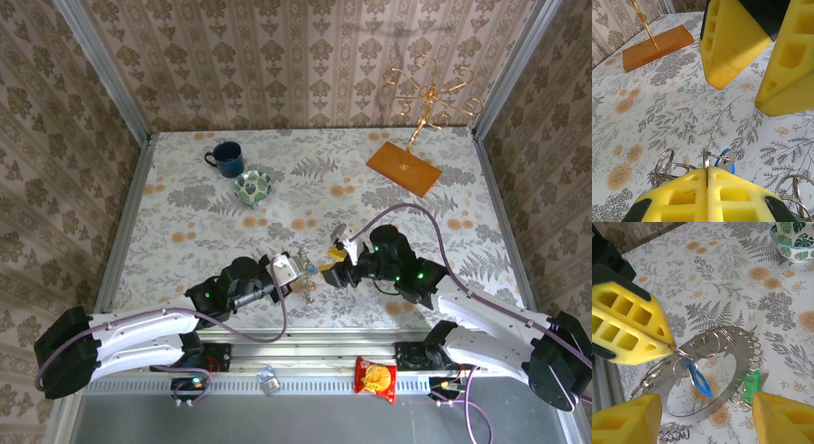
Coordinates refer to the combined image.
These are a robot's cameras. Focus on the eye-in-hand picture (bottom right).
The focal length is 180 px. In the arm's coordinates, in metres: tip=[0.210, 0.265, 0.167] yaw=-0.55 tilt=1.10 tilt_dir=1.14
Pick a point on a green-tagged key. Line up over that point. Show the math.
Green-tagged key: pixel (754, 384)
Where the gripper would land: (734, 438)
Gap right in the image ~ 0.033 m
Gap up in the image ~ 0.059 m
Image right, in the arm's axes = (cos(yaw), sin(yaw)) = (cos(-0.55), sin(-0.55)) = (0.853, -0.523)
Image up, in the arm's axes = (-sin(yaw), cos(yaw)) = (0.523, 0.853)
Move = gap right * image right + gap up * image up = 0.033 * (0.853, -0.523) + 0.059 * (0.523, 0.853) = (0.059, 0.033) m
Goal = tip + move = (0.210, 0.265) + (0.059, 0.033) = (0.269, 0.298) m
Distance to move = sqrt(0.059**2 + 0.033**2) = 0.068 m
Lined up to begin with (within 0.02 m)? 0.068 >= 0.02, so no
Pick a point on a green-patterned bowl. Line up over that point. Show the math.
Green-patterned bowl: pixel (805, 238)
Where the gripper would land: (734, 438)
Gap right in the image ~ 0.189 m
Gap up in the image ~ 0.350 m
Image right, in the arm's axes = (cos(yaw), sin(yaw)) = (cos(-0.55), sin(-0.55)) = (0.853, -0.523)
Image up, in the arm's axes = (-sin(yaw), cos(yaw)) = (0.523, 0.853)
Move = gap right * image right + gap up * image up = 0.189 * (0.853, -0.523) + 0.350 * (0.523, 0.853) = (0.344, 0.200) m
Goal = tip + move = (0.210, 0.265) + (0.344, 0.200) = (0.554, 0.465) m
Distance to move = sqrt(0.344**2 + 0.200**2) = 0.398 m
Lined up to begin with (within 0.02 m)? 0.398 >= 0.02, so no
